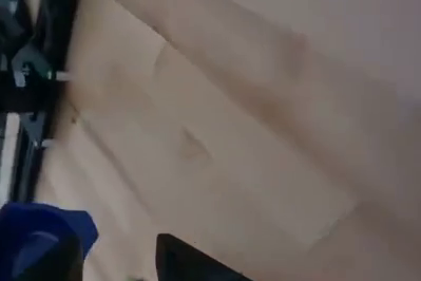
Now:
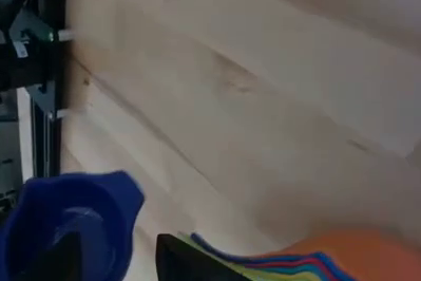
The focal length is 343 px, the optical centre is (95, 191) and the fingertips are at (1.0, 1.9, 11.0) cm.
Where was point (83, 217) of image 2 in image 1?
[47, 240]
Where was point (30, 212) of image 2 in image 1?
[4, 229]
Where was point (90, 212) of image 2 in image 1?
[53, 237]
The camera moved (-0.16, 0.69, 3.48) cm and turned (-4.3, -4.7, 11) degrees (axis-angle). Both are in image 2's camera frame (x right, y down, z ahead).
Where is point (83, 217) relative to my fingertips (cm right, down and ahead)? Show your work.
Same point in image 1: (47, 240)
Lens distortion: small
Without the rotation = (47, 240) rotated by (4.3, 4.7, -11) degrees = (83, 219)
Shift in y = 219 - 217 = 2 px, too small to triangulate
Depth by eye ~ 14.0 cm
Right of the camera = (x - centre x) * depth / focal length = (83 - 95) * 14.0 / 343 = -0.5 cm
Down from the camera = (y - centre y) * depth / focal length = (217 - 191) * 14.0 / 343 = 1.1 cm
Offset = (right, down, depth) - fingertips = (-0.5, 1.1, 14.0) - (1.0, 1.9, 11.0) = (-1.5, -0.8, 3.0) cm
Is that point where the fingertips would close? no
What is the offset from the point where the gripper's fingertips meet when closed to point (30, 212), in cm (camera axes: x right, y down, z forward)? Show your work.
Same point in image 1: (4, 229)
Lens distortion: small
Without the rotation = (4, 229) rotated by (4.3, 4.7, -11) degrees = (40, 216)
Shift in x = 40 - 30 = 10 px
Pixels from centre = 40 - 95 = -55 px
Depth = (focal length * move right - pixels from centre * move ahead) / shift = (343 * (-0.16) - (-55) * 3.48) / 10 = (-54.88 - (-191.4)) / 10 = 136.52 / 10 = 13.7 cm
Right of the camera = (x - centre x) * depth / focal length = (30 - 95) * 13.7 / 343 = -2.6 cm
Down from the camera = (y - centre y) * depth / focal length = (212 - 191) * 13.7 / 343 = 0.8 cm
Offset = (right, down, depth) - fingertips = (-2.6, 0.8, 13.7) - (1.0, 1.9, 11.0) = (-3.6, -1.1, 2.7) cm
Is that point where the fingertips would close? no
